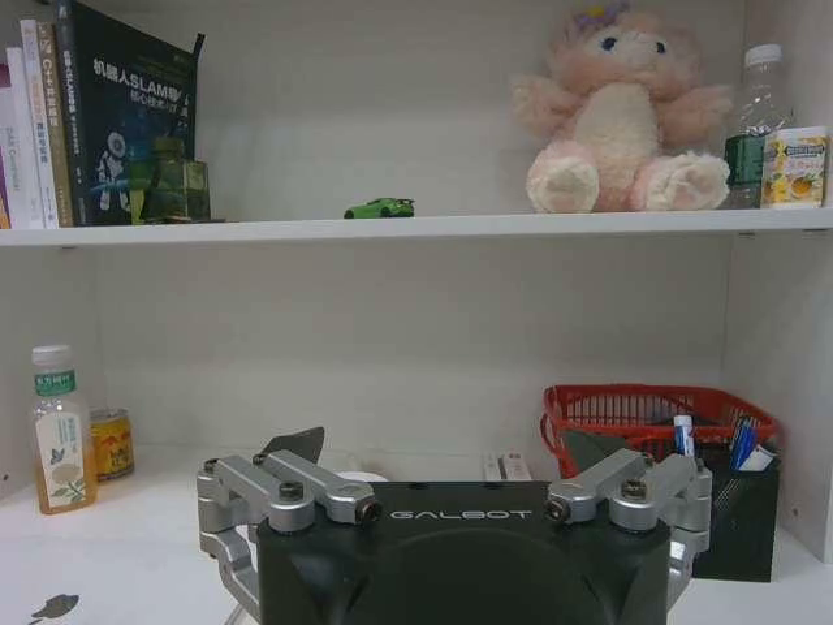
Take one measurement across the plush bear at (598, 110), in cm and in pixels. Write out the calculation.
Physical span ~ 23.3 cm
Edges: (516, 112), (732, 107)
Apparent span = sqrt((732 - 516)**2 + (112 - 107)**2) = 216 px
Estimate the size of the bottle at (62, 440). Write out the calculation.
Physical span ~ 20.2 cm
Edges: (54, 347), (69, 509)
Apparent span = sqrt((69 - 54)**2 + (509 - 347)**2) = 163 px
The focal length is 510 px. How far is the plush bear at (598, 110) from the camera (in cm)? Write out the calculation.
Distance = focal length * physical span / apparent span = 510 * 23.3 / 216 = 55.0 cm
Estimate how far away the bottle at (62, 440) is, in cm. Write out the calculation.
Distance = focal length * physical span / apparent span = 510 * 20.2 / 163 = 63.2 cm
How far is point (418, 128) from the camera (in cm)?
72.5
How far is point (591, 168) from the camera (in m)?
0.493
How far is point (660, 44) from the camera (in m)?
0.577
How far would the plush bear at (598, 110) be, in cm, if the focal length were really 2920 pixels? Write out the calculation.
Distance = focal length * physical span / apparent span = 2920 * 23.3 / 216 = 315.0 cm
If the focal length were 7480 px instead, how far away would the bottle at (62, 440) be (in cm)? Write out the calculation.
Distance = focal length * physical span / apparent span = 7480 * 20.2 / 163 = 927.0 cm
